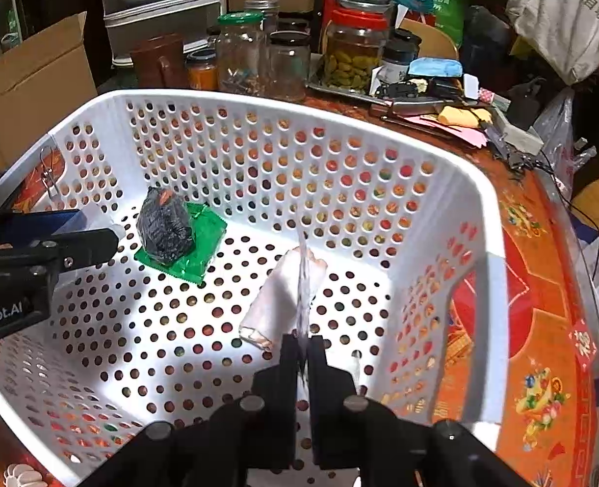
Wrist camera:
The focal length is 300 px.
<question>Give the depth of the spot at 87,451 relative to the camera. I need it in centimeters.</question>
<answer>Somewhere near 7.4 centimeters.</answer>
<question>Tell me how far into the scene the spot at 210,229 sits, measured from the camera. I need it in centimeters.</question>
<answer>It's roughly 24.1 centimeters from the lens.</answer>
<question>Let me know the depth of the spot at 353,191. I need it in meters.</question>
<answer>Depth: 0.200 meters.</answer>
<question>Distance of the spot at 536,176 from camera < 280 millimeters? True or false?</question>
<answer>False</answer>
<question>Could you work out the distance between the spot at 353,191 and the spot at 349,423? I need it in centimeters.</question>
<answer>I get 15.5 centimeters.</answer>
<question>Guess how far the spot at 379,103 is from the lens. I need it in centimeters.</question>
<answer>It's about 41.0 centimeters away.</answer>
